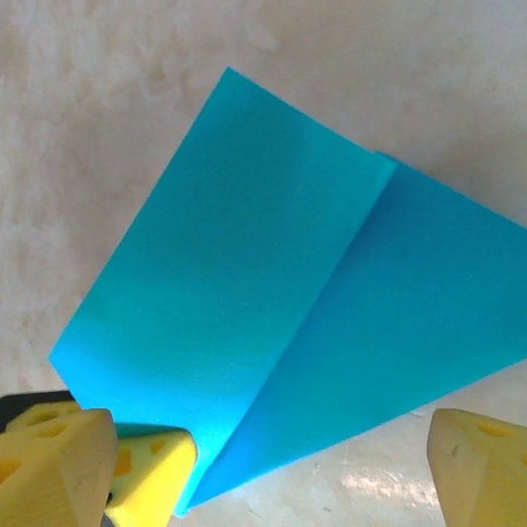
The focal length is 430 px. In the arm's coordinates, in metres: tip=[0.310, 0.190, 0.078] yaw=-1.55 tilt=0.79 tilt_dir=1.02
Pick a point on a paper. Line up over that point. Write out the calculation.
Paper: at (336, 318)
Where the gripper would land: (383, 373)
Offset right in the picture ≈ -0.013 m
Offset up in the picture ≈ 0.017 m
Picture right, in the arm's axes = (cos(yaw), sin(yaw)) = (cos(-1.55), sin(-1.55)) = (0.021, -1.000)
Picture up, in the arm's axes = (-sin(yaw), cos(yaw)) = (1.000, 0.021)
Move = offset right × picture right + offset up × picture up = -0.013 × (0.021, -1.000) + 0.017 × (1.000, 0.021) = (0.017, 0.013) m
Target = tip + move = (0.310, 0.190) + (0.017, 0.013) = (0.327, 0.203) m
Length of the move = √(0.017² + 0.013²) = 0.021 m
Already lined up (within 0.02 m)? 0.021 ≥ 0.02, so no
